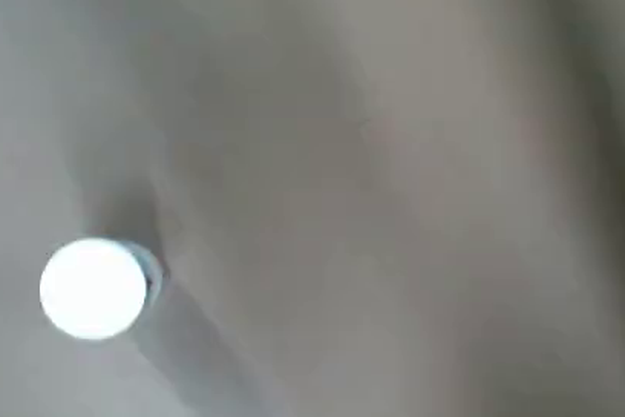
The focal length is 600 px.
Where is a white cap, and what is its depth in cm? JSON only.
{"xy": [92, 281], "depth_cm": 34.9}
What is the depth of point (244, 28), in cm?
53.3
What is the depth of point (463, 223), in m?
0.60
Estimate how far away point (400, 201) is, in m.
0.58
